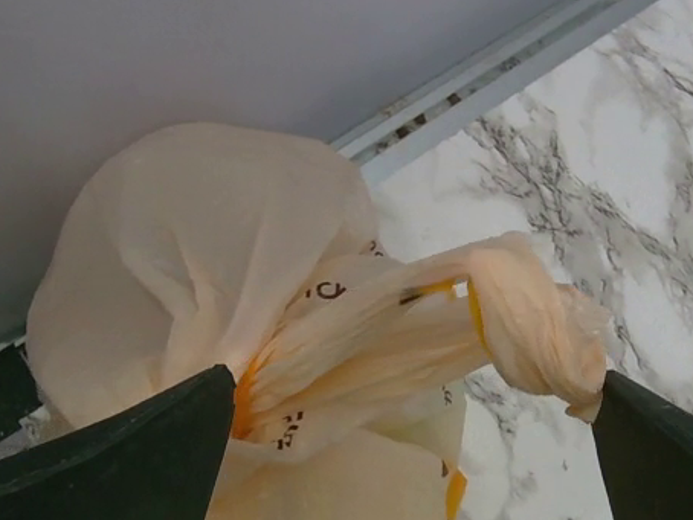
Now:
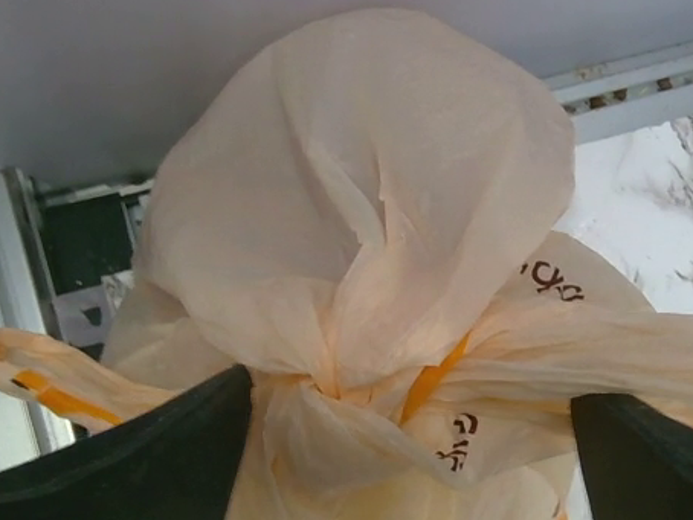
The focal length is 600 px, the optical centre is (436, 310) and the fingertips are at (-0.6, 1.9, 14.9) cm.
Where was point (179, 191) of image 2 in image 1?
[45, 325]
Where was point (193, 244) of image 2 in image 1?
[58, 363]
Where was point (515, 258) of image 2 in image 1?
[287, 288]
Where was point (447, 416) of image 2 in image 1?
[279, 420]
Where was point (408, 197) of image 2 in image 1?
[208, 269]
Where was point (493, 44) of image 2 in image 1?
[276, 121]
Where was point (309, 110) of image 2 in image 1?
[118, 228]
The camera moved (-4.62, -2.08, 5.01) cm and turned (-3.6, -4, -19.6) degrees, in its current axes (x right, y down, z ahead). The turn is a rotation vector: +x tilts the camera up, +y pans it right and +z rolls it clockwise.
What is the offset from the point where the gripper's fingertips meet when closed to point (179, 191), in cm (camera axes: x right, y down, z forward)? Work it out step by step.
In image 1: (45, 325)
Lens distortion: small
Without the rotation = (45, 325) rotated by (3.6, 4, 19.6) degrees = (122, 167)
Disparity in x = 122 - 179 = -57 px
Pixels from centre = 122 - 436 = -314 px
Depth = (focal length · move right - pixels from centre · move ahead) / disparity = (600 · (-4.62) - (-314) · 5.01) / (-57) = (-2772 - (-1573.14)) / (-57) = -1198.86 / (-57) = 21.0 cm
Right of the camera = (x - centre x) · depth / focal length = (179 - 436) · 21.0 / 600 = -9.0 cm
Down from the camera = (y - centre y) · depth / focal length = (191 - 310) · 21.0 / 600 = -4.2 cm
From the fingertips = (right, down, depth) - fingertips = (-9.0, -4.2, 21.0) - (-0.6, 1.9, 14.9) = (-8.4, -6.1, 6.1) cm
If I closed now, would that point be between the fingertips? no
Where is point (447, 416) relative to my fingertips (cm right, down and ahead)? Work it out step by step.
In image 1: (279, 420)
Lens distortion: small
Without the rotation = (279, 420) rotated by (3.6, 4, 19.6) degrees = (302, 330)
Disparity in x = 302 - 447 = -145 px
Pixels from centre = 302 - 436 = -134 px
Depth = (focal length · move right - pixels from centre · move ahead) / disparity = (600 · (-4.62) - (-134) · 5.01) / (-145) = (-2772 - (-671.34)) / (-145) = -2100.66 / (-145) = 14.5 cm
Right of the camera = (x - centre x) · depth / focal length = (447 - 436) · 14.5 / 600 = 0.3 cm
Down from the camera = (y - centre y) · depth / focal length = (416 - 310) · 14.5 / 600 = 2.6 cm
From the fingertips = (right, down, depth) - fingertips = (0.3, 2.6, 14.5) - (-0.6, 1.9, 14.9) = (0.9, 0.7, -0.4) cm
If I closed now, would that point be between the fingertips? yes
